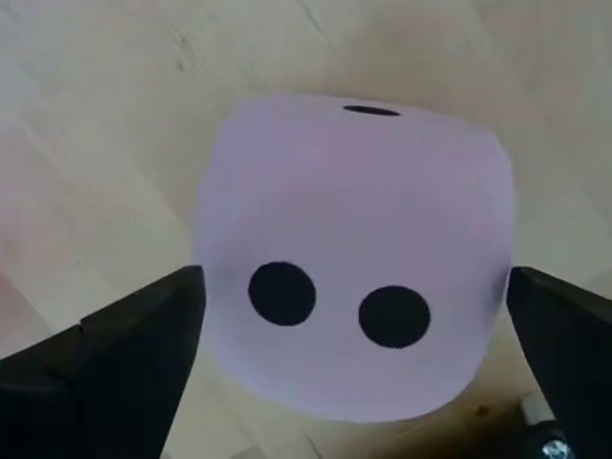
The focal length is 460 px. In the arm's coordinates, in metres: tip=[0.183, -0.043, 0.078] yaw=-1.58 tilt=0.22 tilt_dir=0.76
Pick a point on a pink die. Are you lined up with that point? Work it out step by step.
Pink die: at (356, 209)
Where the gripper would land: (354, 268)
Gap right in the image ~ 0.001 m
Gap up in the image ~ 0.016 m
Image right, in the arm's axes = (cos(yaw), sin(yaw)) = (cos(-1.58), sin(-1.58)) = (-0.009, -1.000)
Image up, in the arm's axes = (-sin(yaw), cos(yaw)) = (1.000, -0.009)
Move = gap right * image right + gap up * image up = 0.001 * (-0.009, -1.000) + 0.016 * (1.000, -0.009) = (0.016, -0.001) m
Target = tip + move = (0.183, -0.043) + (0.016, -0.001) = (0.199, -0.044) m
Distance to move = sqrt(0.016**2 + (-0.001)**2) = 0.016 m
Lined up (within 0.02 m)? 0.016 < 0.02, so yes
